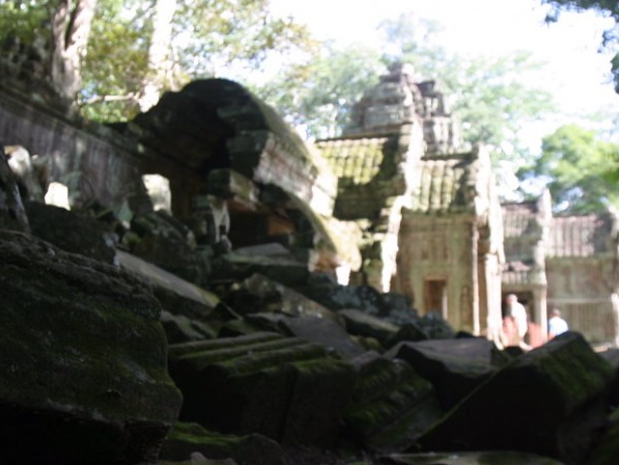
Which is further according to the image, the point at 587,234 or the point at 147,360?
the point at 587,234

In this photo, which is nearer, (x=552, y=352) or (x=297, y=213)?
(x=552, y=352)

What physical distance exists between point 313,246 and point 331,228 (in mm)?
1457

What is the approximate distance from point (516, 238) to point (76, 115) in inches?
595

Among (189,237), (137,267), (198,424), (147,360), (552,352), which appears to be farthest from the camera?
(189,237)

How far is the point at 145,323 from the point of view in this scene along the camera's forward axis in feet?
6.30

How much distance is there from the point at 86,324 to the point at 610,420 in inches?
96.4

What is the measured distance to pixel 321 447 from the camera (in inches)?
114

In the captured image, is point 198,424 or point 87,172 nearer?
point 198,424

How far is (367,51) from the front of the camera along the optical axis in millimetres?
8519

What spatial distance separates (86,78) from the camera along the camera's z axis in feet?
49.9

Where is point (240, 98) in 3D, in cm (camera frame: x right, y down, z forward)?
(-76, -148, 856)

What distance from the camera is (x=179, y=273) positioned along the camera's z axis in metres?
5.51

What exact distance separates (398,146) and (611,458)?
28.7 ft

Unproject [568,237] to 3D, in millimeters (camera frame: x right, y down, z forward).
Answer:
(7342, 136, 21862)

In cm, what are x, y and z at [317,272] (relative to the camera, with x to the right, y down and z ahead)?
(8, 37, 710)

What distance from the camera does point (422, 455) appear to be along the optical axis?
2.69 metres

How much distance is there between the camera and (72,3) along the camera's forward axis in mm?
12125

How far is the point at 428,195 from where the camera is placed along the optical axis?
1309cm

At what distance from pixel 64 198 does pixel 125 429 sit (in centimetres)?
494

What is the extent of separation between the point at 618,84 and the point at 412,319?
104 inches

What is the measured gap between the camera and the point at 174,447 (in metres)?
2.08

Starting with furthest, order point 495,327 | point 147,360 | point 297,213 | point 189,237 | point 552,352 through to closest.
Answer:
point 495,327 → point 297,213 → point 189,237 → point 552,352 → point 147,360
